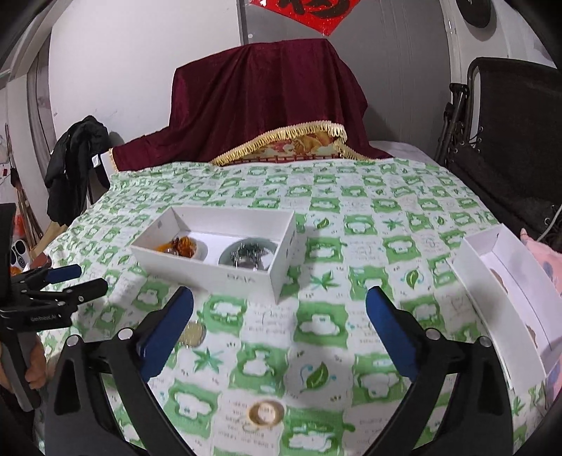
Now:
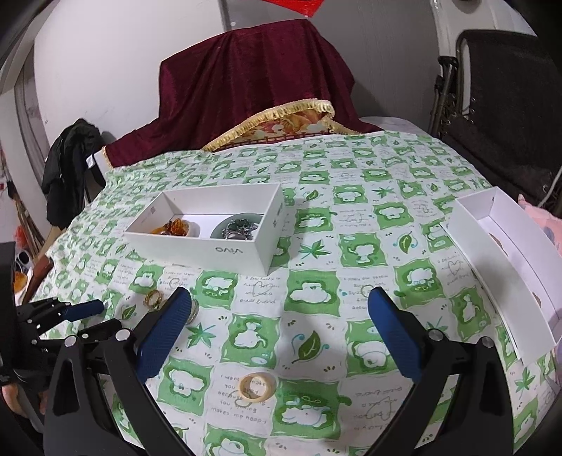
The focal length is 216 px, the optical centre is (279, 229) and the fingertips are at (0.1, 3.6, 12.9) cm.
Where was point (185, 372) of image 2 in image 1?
[191, 395]
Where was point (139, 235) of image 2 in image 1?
[145, 251]
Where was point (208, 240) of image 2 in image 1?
[218, 266]
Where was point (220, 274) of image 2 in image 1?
[229, 299]
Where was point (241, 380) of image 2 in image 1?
[249, 406]
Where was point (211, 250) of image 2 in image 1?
[222, 276]
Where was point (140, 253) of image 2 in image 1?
[144, 267]
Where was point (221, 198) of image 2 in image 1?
[231, 219]
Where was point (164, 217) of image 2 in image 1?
[170, 232]
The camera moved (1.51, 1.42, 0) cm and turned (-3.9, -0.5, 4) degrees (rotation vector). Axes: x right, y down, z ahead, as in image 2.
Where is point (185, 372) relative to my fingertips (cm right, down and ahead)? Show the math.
Same point in image 1: (191, 395)
Lens distortion: too large to triangulate
Depth by eye ≈ 13.0 cm
Right of the camera ≈ -7.4 cm
Down from the camera ≈ 11.2 cm
Offset = (right, down, depth) - fingertips = (-7.4, 11.2, 13.0) - (0.1, 3.6, 12.9) = (-7.5, 7.6, 0.1) cm
If I closed now, would that point be between the fingertips? no
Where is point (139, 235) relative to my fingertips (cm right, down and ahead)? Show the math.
Same point in image 1: (145, 251)
Lens distortion: too large to triangulate
Depth by eye ≈ 21.0 cm
Right of the camera ≈ -16.0 cm
Down from the camera ≈ 0.7 cm
Offset = (right, down, depth) - fingertips = (-16.0, 0.7, 21.0) - (0.1, 3.6, 12.9) = (-16.1, -2.9, 8.1) cm
If I closed now, would that point be between the fingertips? no
